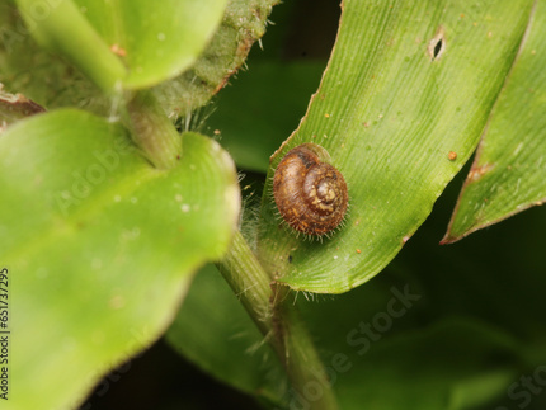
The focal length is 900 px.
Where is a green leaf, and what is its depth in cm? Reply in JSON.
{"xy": [225, 339], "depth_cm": 10.3}
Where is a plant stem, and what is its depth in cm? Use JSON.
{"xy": [154, 131], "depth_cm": 7.8}
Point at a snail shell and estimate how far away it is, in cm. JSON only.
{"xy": [310, 191], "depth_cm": 8.4}
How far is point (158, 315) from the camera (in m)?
0.067
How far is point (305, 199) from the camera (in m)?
0.085
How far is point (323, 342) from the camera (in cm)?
10.5
